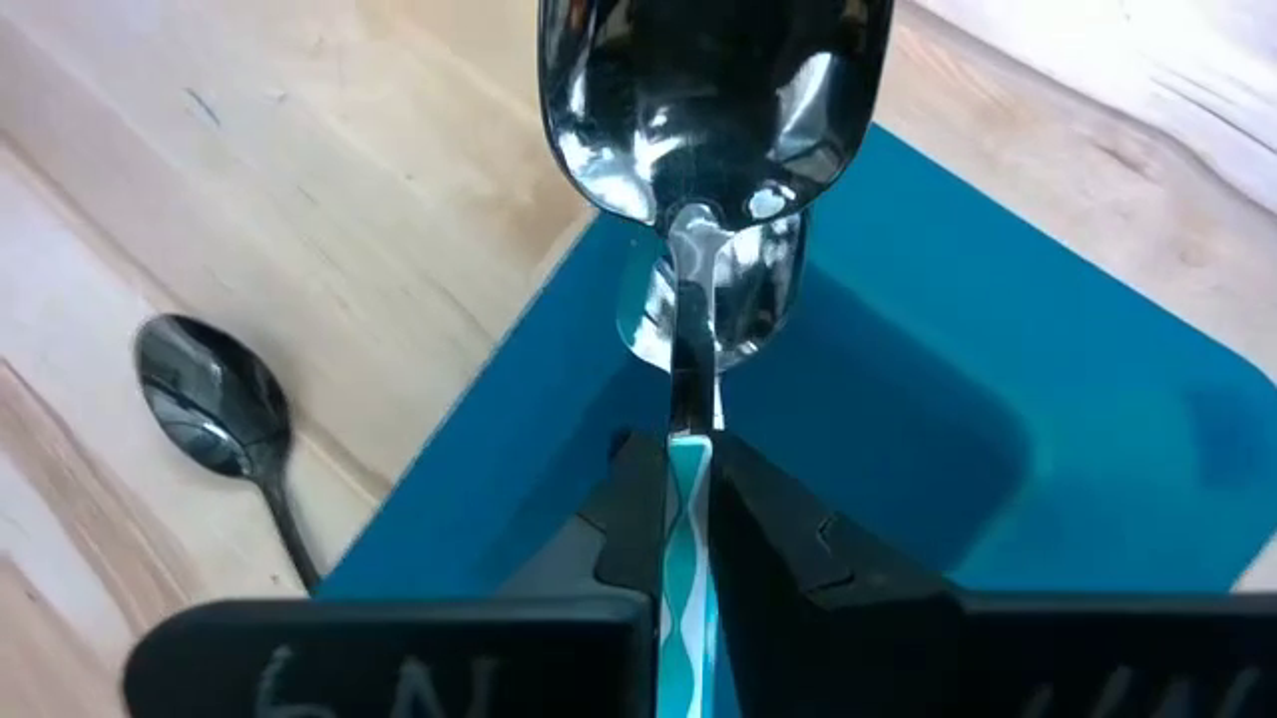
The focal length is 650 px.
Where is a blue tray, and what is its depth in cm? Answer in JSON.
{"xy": [1022, 421], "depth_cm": 17.0}
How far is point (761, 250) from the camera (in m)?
0.116
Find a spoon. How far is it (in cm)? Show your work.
Location: (210, 387)
Endpoints: (213, 472), (287, 405)
Apparent size = sqrt((287 - 213)^2 + (472 - 405)^2) = 100 px
True size ≈ 2.9 cm
Depth = focal length * true size / apparent size = 650 * 2.9 / 100 = 18.9 cm
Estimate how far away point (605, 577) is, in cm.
6.1
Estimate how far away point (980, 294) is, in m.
0.144
